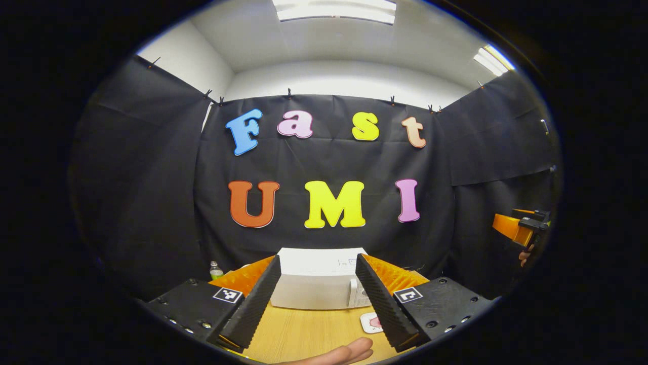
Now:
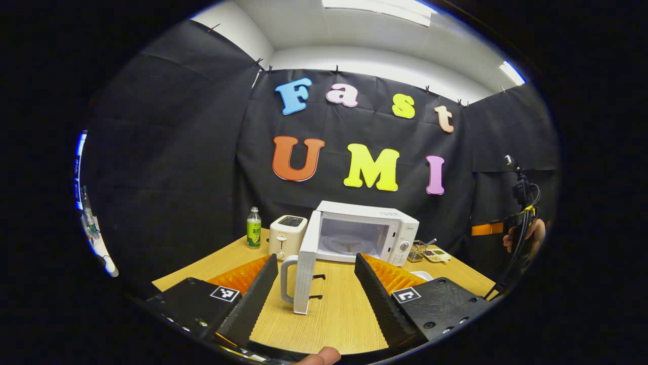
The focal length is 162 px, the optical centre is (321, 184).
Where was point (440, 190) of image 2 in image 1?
[415, 216]
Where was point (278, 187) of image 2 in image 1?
[240, 234]
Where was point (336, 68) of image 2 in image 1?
[288, 91]
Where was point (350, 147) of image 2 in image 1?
[308, 185]
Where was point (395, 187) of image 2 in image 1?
[362, 222]
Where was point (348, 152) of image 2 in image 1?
[306, 191]
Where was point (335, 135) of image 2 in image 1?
[290, 173]
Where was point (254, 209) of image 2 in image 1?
[213, 263]
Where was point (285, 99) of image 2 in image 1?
[236, 137]
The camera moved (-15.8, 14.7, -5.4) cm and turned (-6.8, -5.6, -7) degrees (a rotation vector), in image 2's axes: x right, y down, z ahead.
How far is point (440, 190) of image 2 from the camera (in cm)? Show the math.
In image 1: (415, 216)
Lens distortion: too large to triangulate
Depth by eye ≈ 84.8 cm
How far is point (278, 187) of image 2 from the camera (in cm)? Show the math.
In image 1: (240, 234)
Lens distortion: too large to triangulate
Depth by eye ≈ 92.2 cm
